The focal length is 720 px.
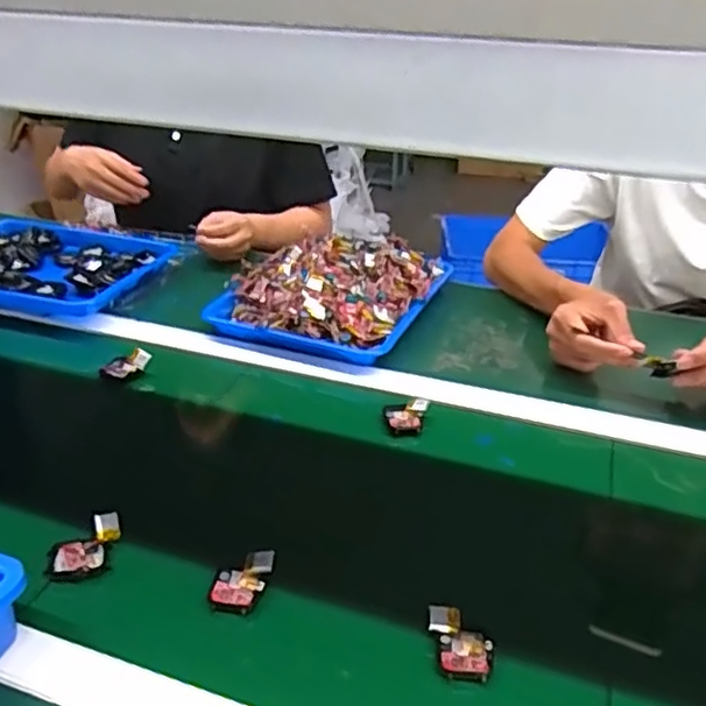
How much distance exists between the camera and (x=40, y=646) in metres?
0.497

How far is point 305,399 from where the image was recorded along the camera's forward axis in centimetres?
79.0

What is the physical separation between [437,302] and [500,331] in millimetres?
98

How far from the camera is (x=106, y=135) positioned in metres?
1.191

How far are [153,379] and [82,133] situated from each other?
0.597 m

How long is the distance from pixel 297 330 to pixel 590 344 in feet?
1.057

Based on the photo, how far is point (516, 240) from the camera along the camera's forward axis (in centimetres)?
99.9

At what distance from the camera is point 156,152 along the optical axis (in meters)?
1.192

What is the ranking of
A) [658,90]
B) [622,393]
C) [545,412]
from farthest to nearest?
[622,393]
[545,412]
[658,90]

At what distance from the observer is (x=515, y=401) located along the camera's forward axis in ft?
2.482

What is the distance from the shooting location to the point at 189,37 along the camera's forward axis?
272 millimetres

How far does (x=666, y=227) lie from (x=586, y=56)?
801 mm

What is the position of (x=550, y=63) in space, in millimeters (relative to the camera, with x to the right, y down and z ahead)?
(65, -95, 237)

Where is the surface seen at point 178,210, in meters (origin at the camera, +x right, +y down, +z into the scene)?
(-0.299, -0.245, 1.223)

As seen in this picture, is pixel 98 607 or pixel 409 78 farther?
pixel 98 607

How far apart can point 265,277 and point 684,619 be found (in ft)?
2.387

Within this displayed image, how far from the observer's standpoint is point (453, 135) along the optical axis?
0.253m

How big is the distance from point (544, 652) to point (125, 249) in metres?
0.819

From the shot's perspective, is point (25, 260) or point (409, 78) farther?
point (25, 260)

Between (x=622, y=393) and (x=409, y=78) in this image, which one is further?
(x=622, y=393)

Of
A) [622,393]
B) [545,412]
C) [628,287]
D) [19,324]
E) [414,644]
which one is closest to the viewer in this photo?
[414,644]

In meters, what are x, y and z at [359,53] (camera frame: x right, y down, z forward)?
(0.002, -0.105, 0.250)

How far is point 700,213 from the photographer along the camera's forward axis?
0.935 m
